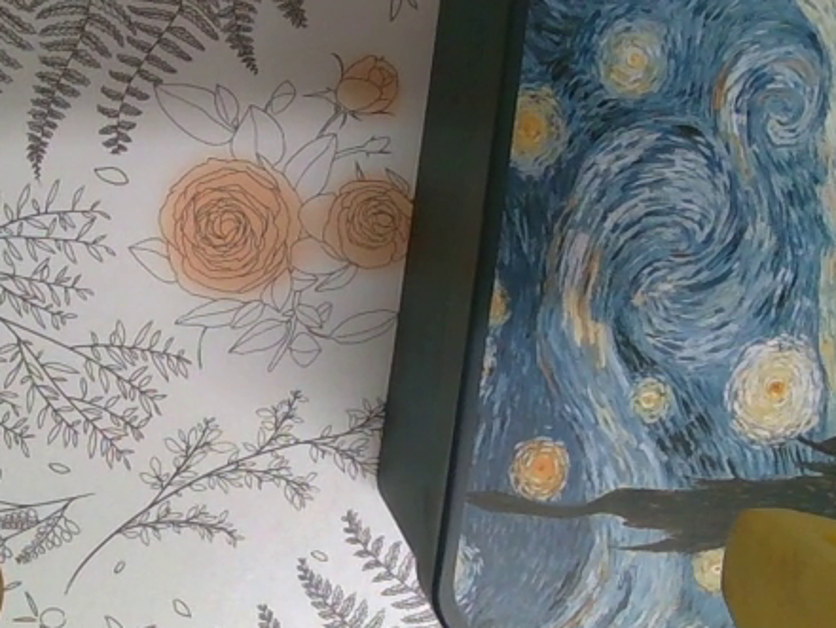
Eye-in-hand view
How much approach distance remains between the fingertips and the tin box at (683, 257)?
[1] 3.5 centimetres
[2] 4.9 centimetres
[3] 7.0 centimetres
[3]
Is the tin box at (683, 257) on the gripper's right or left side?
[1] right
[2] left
[1]
